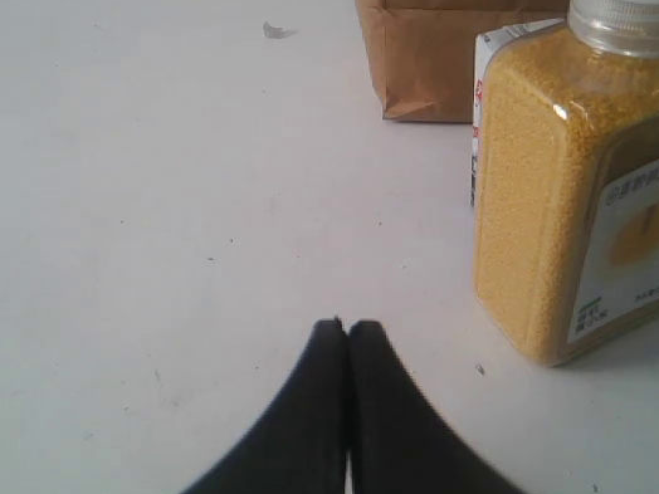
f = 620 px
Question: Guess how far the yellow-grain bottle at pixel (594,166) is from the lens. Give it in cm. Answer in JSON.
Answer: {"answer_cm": 16.2}

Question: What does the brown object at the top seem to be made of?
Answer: It seems to be made of brown paper or cardboard.

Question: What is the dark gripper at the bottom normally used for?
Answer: It is normally used for grasping and picking up objects.

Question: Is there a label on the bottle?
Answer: Yes, the bottle has a label on its side.

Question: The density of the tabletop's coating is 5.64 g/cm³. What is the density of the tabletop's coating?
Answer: The density of the tabletop's coating is 5.64 g/cm³.

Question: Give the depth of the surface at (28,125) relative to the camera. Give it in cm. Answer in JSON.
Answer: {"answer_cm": 39.9}

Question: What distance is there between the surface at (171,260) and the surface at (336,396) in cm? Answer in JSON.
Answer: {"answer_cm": 21.9}

